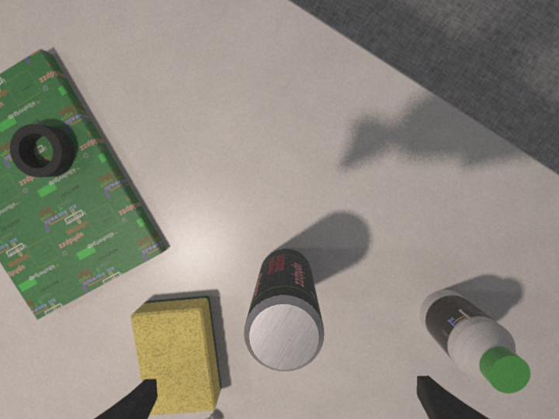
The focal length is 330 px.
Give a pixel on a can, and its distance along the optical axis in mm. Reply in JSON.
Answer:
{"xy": [284, 314], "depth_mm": 213}

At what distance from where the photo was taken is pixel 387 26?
3.526 ft

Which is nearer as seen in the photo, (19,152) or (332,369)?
(19,152)

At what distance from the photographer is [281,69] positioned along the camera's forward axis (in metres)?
0.32

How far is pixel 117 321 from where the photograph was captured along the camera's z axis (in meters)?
0.36

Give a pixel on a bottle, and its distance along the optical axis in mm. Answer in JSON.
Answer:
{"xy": [474, 341], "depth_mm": 266}

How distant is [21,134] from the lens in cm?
30.2

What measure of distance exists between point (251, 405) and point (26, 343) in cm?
25.8

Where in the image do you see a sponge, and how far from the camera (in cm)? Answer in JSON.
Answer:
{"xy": [178, 353], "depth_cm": 32.6}

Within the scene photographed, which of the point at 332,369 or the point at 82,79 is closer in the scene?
the point at 82,79

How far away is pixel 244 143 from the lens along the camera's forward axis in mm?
332

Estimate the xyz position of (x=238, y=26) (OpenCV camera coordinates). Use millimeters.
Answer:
(-39, -175, 318)

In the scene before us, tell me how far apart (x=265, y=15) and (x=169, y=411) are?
400 millimetres

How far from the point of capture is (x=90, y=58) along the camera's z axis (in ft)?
1.07

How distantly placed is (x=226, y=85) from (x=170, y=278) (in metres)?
0.21

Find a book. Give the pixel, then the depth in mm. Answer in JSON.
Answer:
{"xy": [68, 210], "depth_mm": 330}

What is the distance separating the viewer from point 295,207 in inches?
13.34

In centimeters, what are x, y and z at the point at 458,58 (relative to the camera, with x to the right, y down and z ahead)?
(58.3, -49.0, 108.1)

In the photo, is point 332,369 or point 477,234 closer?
point 477,234

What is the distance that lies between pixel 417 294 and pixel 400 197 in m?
0.10

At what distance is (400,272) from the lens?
0.34m
